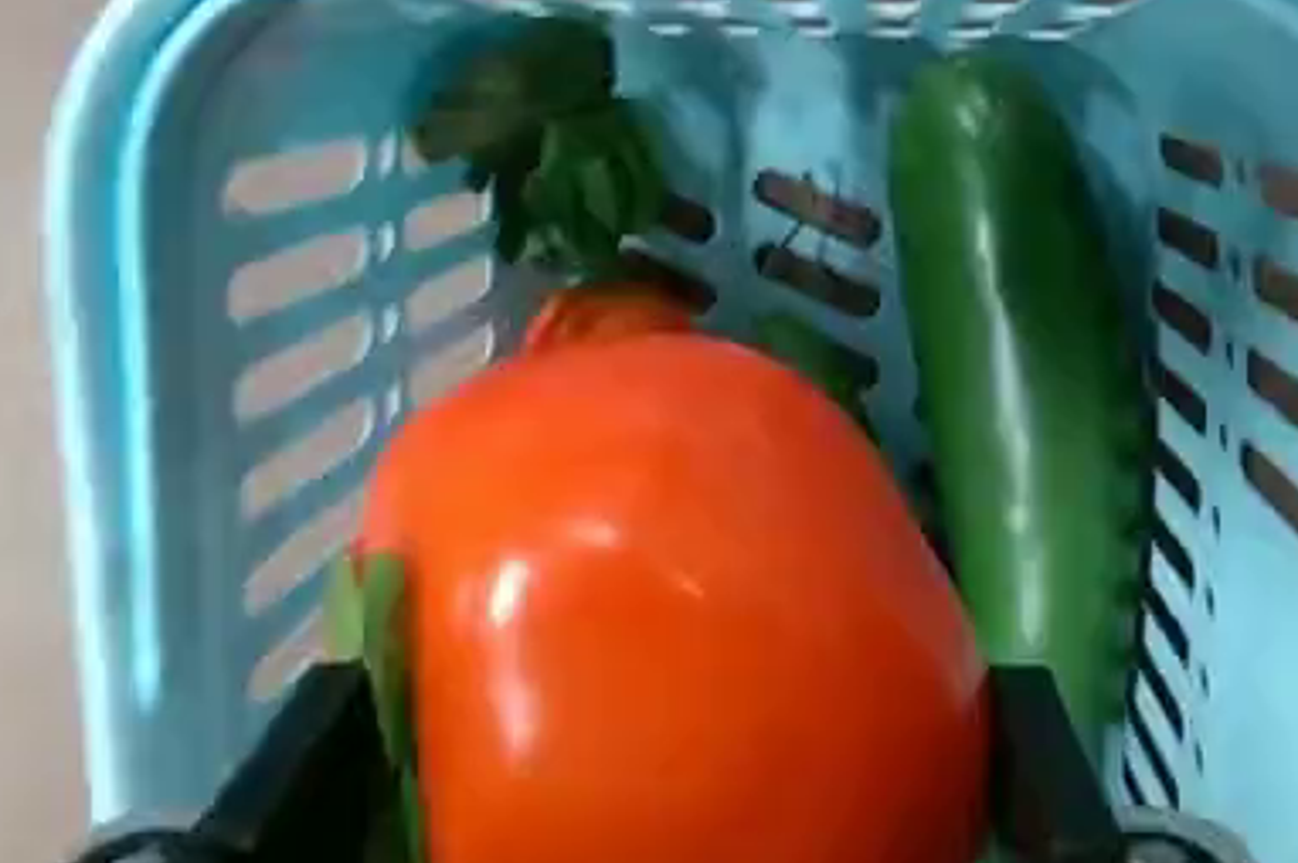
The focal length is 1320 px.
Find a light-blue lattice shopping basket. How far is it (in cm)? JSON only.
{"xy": [270, 287], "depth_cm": 22.5}
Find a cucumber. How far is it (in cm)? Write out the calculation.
Position in the image: (1024, 338)
Endpoints: (925, 425), (1142, 387)
Size in pixels = sqrt((1142 - 925)^2 + (425 - 387)^2) = 220 px
Actual size: about 4.9 cm
Distance = focal length * actual size / size in pixels = 1320 * 4.9 / 220 = 29.4 cm
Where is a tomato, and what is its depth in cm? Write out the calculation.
Position in the image: (701, 674)
Endpoints: (420, 745), (974, 640)
Size in pixels = sqrt((974 - 420)^2 + (745 - 640)^2) = 564 px
Actual size: about 5.6 cm
Distance = focal length * actual size / size in pixels = 1320 * 5.6 / 564 = 13.1 cm
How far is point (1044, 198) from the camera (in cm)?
28.1
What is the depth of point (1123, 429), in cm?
28.5
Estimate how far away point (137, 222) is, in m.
0.182
